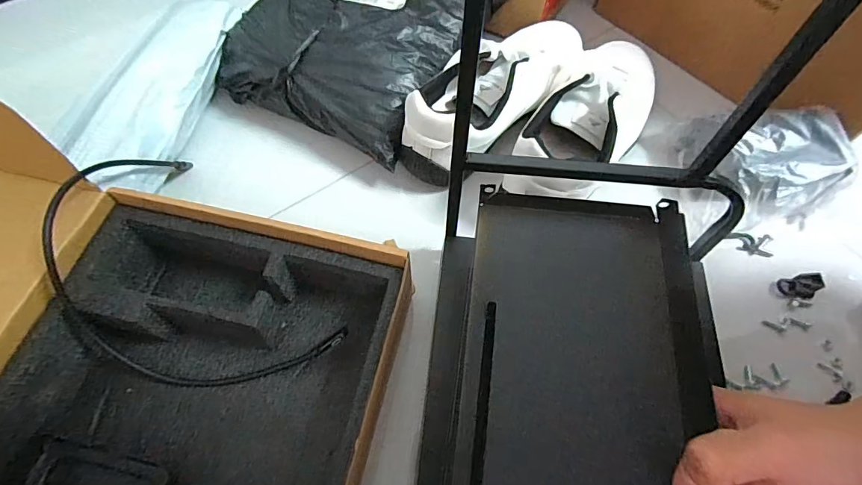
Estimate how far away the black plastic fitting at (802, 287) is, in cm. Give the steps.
Endpoints: (777, 292), (823, 280)
True size ~ 4.4 cm
Size in pixels = sqrt((823 - 777)**2 + (292 - 280)**2) = 48 px
Focal length ~ 440 px
Depth = focal length * true size / size in pixels = 440 * 4.4 / 48 = 40.3 cm
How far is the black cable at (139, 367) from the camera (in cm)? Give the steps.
Endpoints: (77, 171), (270, 375)
True size ~ 22.4 cm
Size in pixels = sqrt((270 - 77)**2 + (375 - 171)**2) = 281 px
Depth = focal length * true size / size in pixels = 440 * 22.4 / 281 = 35.1 cm
